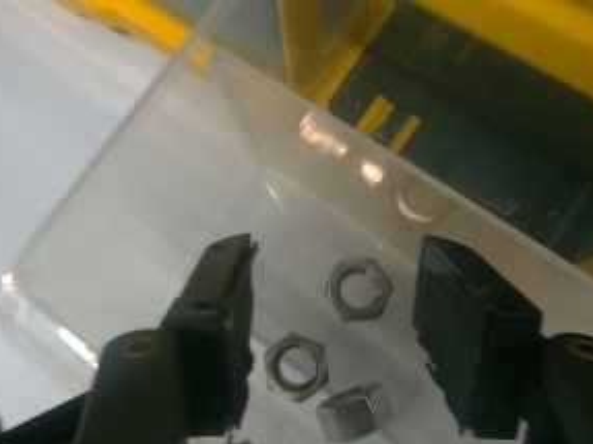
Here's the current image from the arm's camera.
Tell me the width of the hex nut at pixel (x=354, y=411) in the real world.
The hex nut at pixel (x=354, y=411): about 0.6 in.

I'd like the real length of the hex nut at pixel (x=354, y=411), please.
Around 0.9 in, longest side.

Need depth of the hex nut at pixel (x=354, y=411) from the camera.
It's roughly 5.4 in from the lens.

